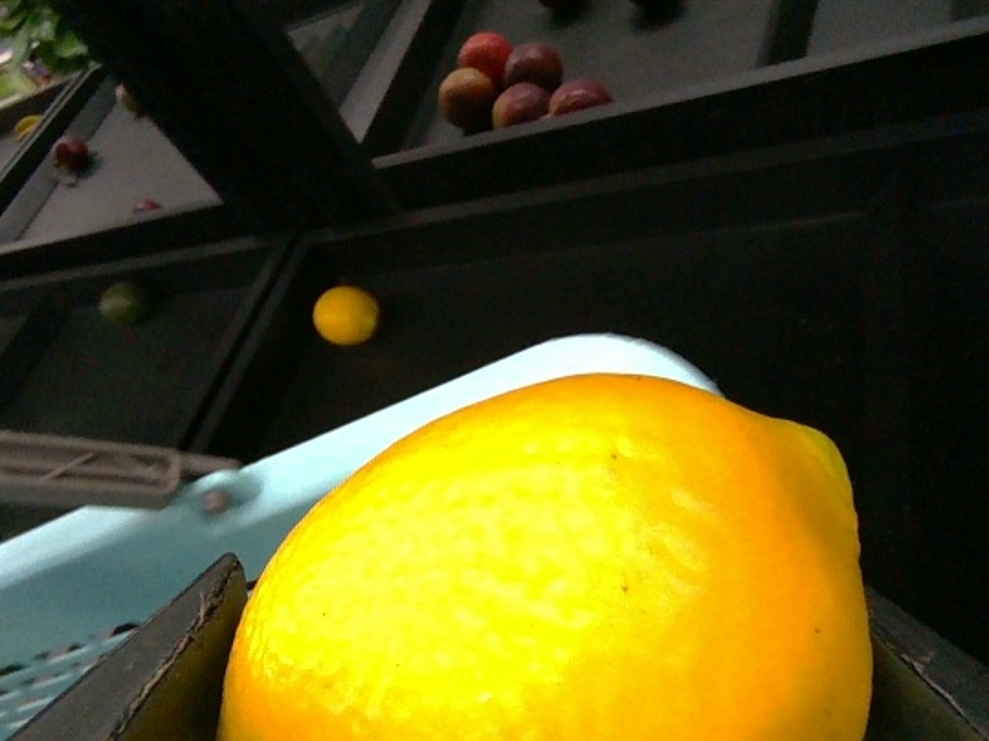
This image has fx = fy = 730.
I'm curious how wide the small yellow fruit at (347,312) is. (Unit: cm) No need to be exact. Approximately 8 cm.
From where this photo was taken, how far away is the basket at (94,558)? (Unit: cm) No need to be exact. Its depth is about 20 cm.
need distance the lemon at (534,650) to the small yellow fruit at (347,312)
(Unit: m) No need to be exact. I'd say 0.79 m.
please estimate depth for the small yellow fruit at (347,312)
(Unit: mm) The small yellow fruit at (347,312) sits about 832 mm away.
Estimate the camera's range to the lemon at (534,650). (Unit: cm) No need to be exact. Looks like 6 cm.
